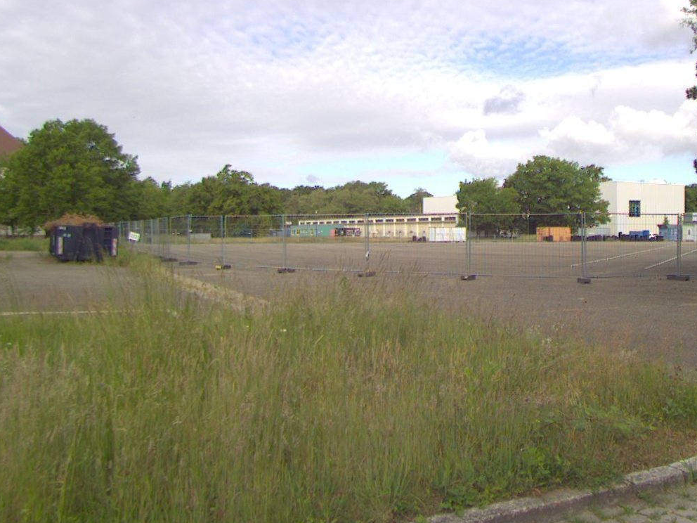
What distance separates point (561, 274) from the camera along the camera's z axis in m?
20.5

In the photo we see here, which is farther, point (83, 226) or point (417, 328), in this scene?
point (83, 226)

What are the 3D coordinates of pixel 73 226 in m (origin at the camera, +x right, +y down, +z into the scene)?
(-11.74, -1.53, 31.16)

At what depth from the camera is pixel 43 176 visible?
71.9 m

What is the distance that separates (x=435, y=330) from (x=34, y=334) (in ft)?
13.5

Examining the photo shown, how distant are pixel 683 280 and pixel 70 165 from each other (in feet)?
225

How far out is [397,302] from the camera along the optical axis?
7.47 m

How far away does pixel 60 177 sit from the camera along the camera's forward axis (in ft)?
242

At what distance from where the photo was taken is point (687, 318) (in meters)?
10.7

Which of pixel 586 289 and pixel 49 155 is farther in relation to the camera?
pixel 49 155

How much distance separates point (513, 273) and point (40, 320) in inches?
605

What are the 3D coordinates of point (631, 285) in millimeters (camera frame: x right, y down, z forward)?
(7127, 583, 16853)

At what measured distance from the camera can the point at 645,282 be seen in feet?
58.0

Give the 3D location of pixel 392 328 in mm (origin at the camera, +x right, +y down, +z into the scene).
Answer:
(479, 667, 7330)

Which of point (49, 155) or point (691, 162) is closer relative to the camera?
point (691, 162)

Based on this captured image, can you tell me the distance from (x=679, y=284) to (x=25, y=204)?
243 feet

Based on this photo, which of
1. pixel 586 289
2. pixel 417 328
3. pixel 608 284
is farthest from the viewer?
pixel 608 284

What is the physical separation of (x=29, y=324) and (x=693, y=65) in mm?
22890

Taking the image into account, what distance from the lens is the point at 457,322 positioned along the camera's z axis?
24.6 feet

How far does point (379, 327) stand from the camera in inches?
278

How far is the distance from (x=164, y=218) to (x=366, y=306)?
27891 millimetres

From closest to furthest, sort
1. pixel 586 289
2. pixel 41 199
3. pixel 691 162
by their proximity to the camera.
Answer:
pixel 586 289
pixel 691 162
pixel 41 199

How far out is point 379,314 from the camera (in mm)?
7296
